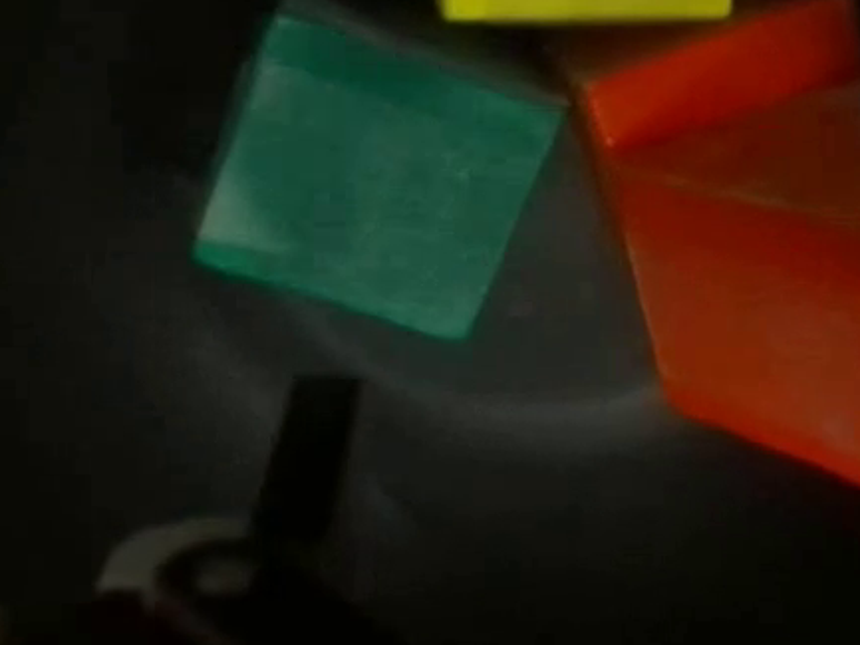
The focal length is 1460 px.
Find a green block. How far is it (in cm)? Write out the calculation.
Pixel: (394, 124)
Edge pixels: (233, 118), (521, 206)
Apparent span = √((521 − 233)² + (206 − 118)²) = 301 px
Real span ≈ 3.9 cm
Distance = focal length × real span ÷ apparent span = 1460 × 3.9 ÷ 301 = 18.9 cm
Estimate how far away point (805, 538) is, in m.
0.224
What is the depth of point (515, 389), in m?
0.237
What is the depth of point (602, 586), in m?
0.229
